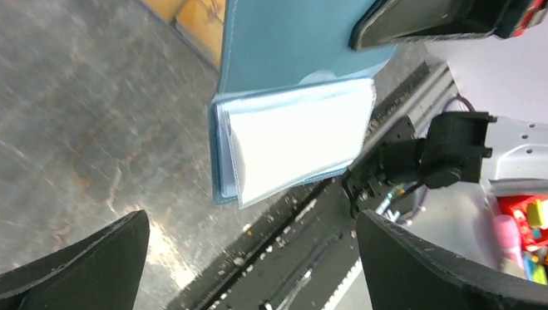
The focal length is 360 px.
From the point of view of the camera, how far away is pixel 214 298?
35.8 cm

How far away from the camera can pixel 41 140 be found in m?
0.281

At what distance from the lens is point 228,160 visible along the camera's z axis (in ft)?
0.640

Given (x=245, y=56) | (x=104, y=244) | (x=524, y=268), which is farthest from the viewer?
(x=524, y=268)

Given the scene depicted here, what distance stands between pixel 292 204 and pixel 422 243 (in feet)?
1.126

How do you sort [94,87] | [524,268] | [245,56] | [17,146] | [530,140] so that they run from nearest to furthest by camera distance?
[245,56] < [17,146] < [94,87] < [530,140] < [524,268]

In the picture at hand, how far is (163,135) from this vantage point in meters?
0.347

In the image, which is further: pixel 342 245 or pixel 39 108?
pixel 342 245

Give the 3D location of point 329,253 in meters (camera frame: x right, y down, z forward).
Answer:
(0.071, 0.127, 0.462)

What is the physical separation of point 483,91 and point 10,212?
77.7 centimetres

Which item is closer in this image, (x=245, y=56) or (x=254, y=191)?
(x=245, y=56)

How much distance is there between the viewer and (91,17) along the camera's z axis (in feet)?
1.048

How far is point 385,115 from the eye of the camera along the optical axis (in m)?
0.584

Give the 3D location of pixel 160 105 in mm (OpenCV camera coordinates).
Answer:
(-111, -48, 350)

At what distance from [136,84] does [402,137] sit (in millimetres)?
419

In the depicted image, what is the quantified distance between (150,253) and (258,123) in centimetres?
20.5

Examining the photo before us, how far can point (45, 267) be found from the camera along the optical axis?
8.3 centimetres

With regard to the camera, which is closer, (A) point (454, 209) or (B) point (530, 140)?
(B) point (530, 140)

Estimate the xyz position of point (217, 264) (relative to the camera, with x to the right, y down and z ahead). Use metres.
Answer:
(-0.059, 0.114, 0.366)

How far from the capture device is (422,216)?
24.03 inches

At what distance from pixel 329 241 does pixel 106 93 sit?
1.033ft

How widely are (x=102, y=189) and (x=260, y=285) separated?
0.197m

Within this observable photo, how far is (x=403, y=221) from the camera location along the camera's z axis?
1.874 feet
